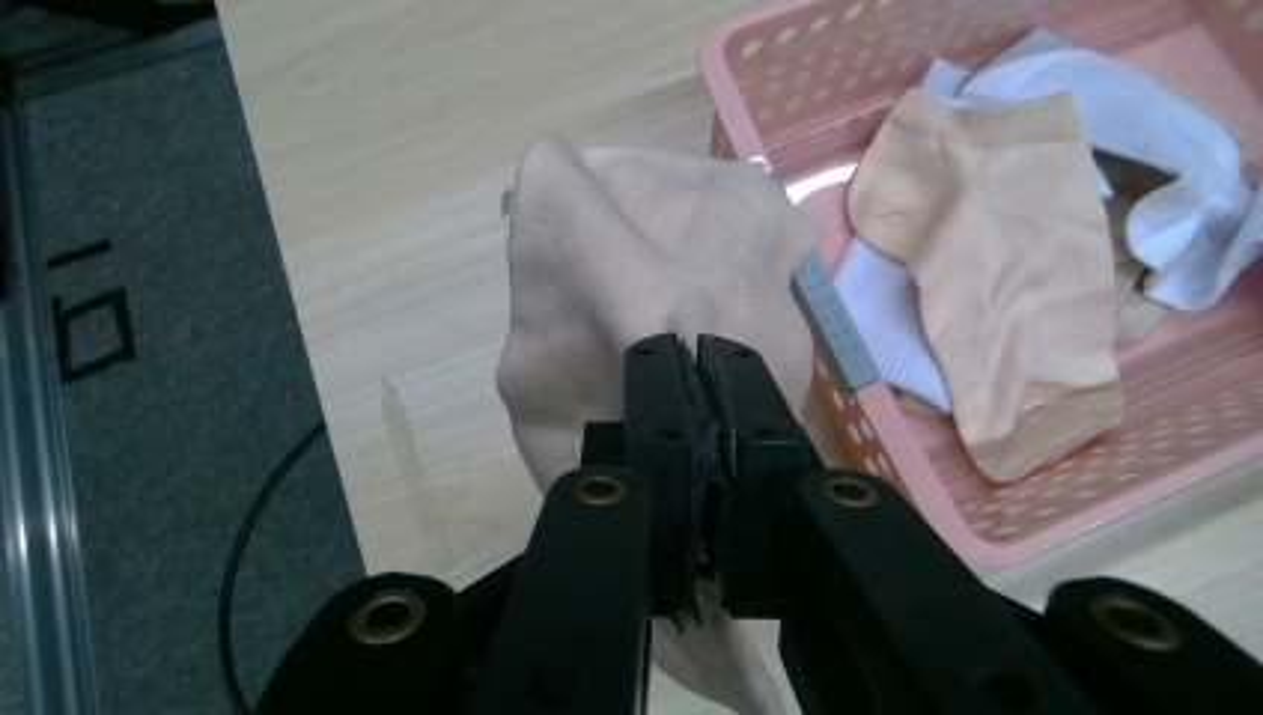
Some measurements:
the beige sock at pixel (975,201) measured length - 16.2 centimetres.
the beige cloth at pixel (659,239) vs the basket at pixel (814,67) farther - The basket.
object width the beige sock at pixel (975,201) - 8.0 centimetres.
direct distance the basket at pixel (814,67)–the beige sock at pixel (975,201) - 9.0 centimetres.
